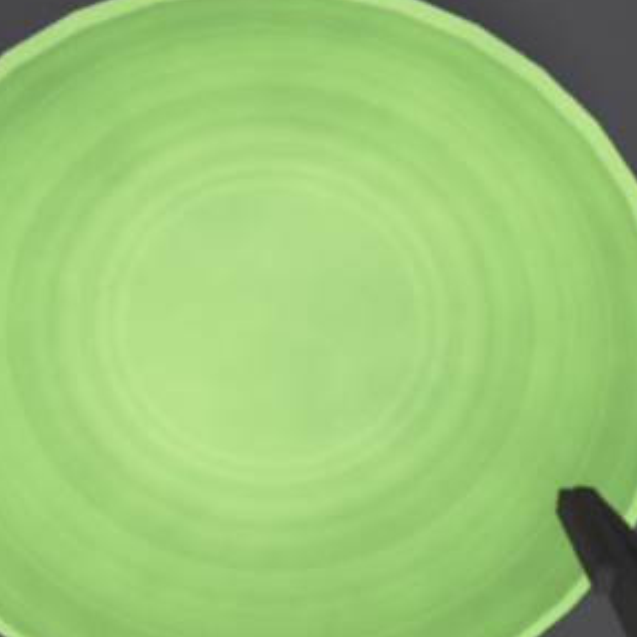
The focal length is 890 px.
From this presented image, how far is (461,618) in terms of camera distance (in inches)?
8.94

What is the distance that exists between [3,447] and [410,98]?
0.130 meters

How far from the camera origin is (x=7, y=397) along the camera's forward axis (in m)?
0.221

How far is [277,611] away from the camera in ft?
0.785

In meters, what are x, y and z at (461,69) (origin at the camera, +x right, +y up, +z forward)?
(0.028, 0.050, 0.177)

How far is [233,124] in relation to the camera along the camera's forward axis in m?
0.206

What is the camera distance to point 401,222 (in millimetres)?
221

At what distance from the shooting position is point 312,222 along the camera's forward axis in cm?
22.1

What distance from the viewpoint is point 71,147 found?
0.646 ft

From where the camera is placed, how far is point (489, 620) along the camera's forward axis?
22.3cm

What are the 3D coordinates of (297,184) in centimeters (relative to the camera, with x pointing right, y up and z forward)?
(-0.5, 3.3, 21.7)
